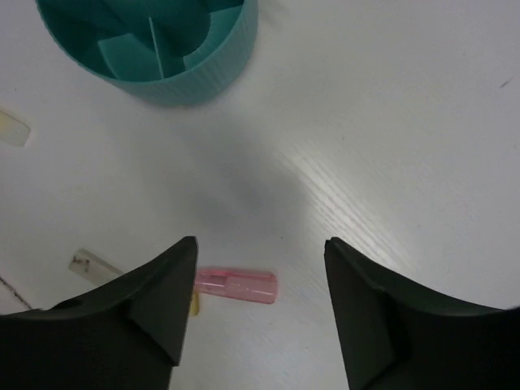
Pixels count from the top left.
In the left-right direction, how far is the round teal container located at (x=171, y=52) from the fingers? Roughly is fine. Use a full sentence. -> The left/right gap between the gripper fingers and the round teal container located at (x=171, y=52) measures 3 in to the left.
Compute the distance along the gripper's forward axis from the finger tips to the round teal container located at (x=171, y=52). Roughly is fine. Use a full sentence. -> Moving straight along its axis, the tool tip reaches the level of the round teal container located at (x=171, y=52) after 6 in.
Depth of the pink pen located at (x=255, y=286) from the viewer? Roughly is fine. Use a full sentence. -> The pink pen located at (x=255, y=286) has a depth from the camera of 12 in.
